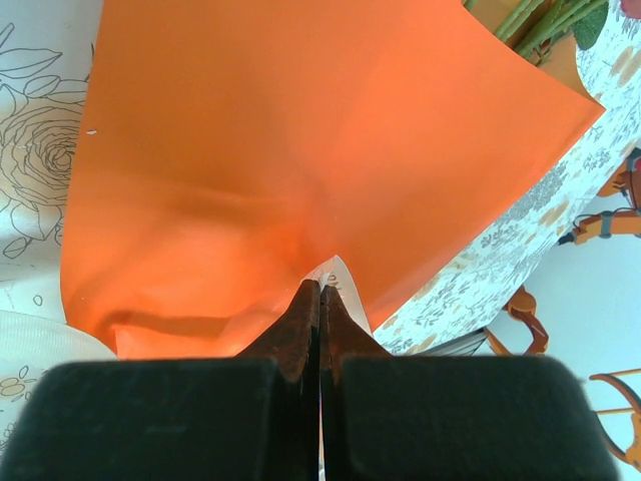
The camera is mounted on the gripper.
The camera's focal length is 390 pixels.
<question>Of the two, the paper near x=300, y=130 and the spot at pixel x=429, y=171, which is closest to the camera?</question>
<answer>paper near x=300, y=130</answer>
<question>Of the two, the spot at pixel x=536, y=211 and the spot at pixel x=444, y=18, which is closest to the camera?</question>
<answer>spot at pixel x=444, y=18</answer>
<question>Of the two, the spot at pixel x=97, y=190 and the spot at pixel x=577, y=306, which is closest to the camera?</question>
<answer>spot at pixel x=97, y=190</answer>
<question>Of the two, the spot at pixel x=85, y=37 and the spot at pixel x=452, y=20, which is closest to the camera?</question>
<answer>spot at pixel x=85, y=37</answer>
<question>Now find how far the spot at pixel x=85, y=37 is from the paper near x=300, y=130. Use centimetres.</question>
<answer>8.5</answer>
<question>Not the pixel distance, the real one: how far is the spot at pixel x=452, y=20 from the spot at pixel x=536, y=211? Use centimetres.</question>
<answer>39.4</answer>
